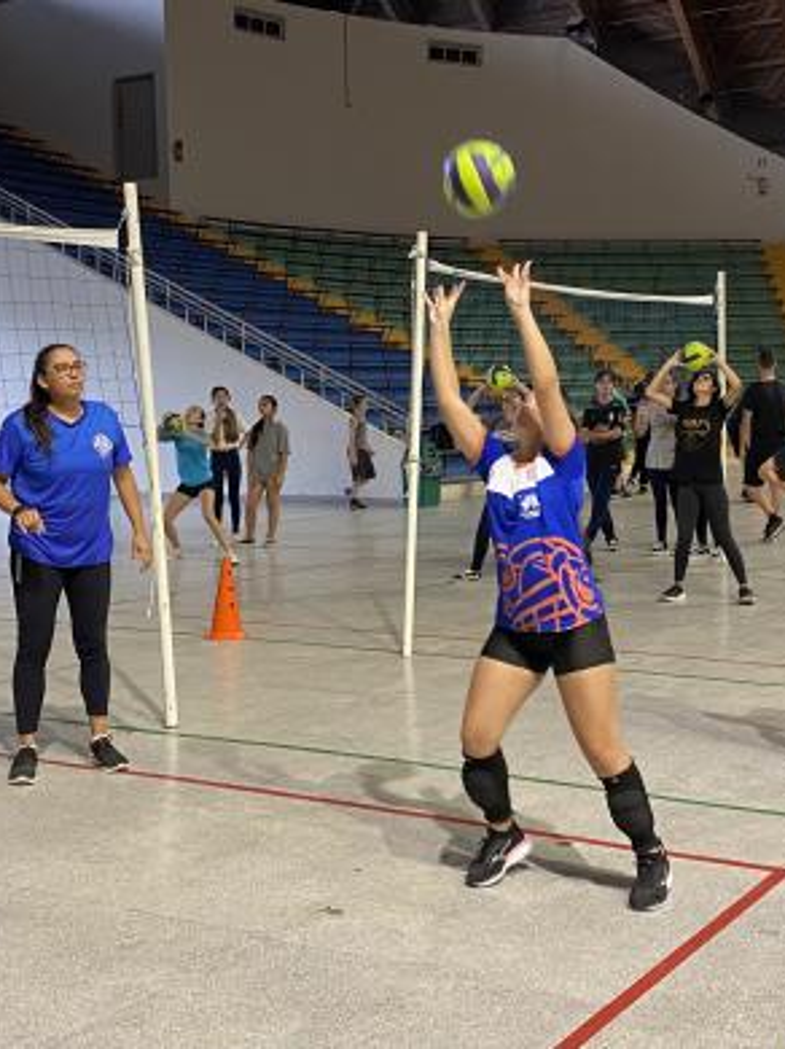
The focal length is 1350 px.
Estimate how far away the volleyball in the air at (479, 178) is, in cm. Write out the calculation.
Edge pixels: (479, 138), (479, 217)
True size ≈ 29.6 cm
Size in pixels = 217 − 138 = 79 px
Depth = focal length × true size / size in pixels = 1350 × 29.6 / 79 = 505.8 cm
